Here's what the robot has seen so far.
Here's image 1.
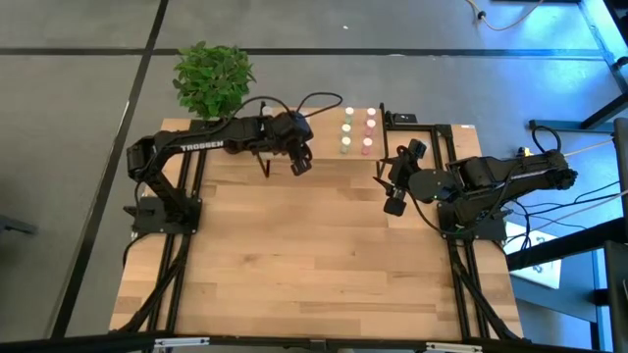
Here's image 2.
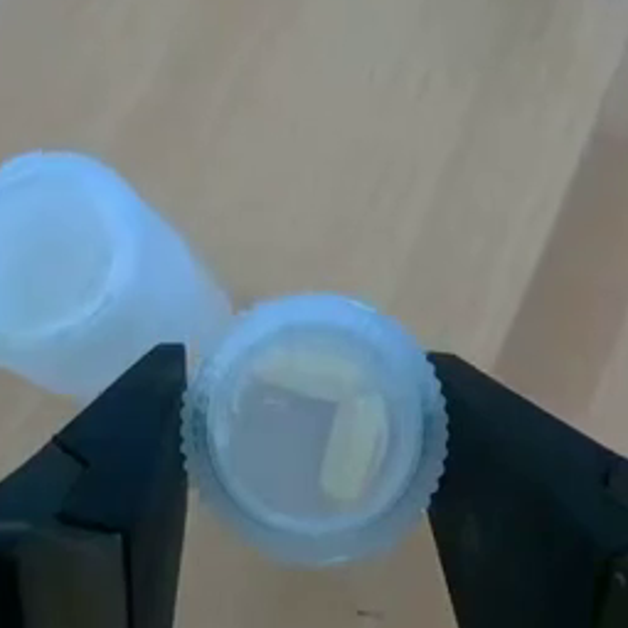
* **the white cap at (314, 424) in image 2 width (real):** 0.03 m
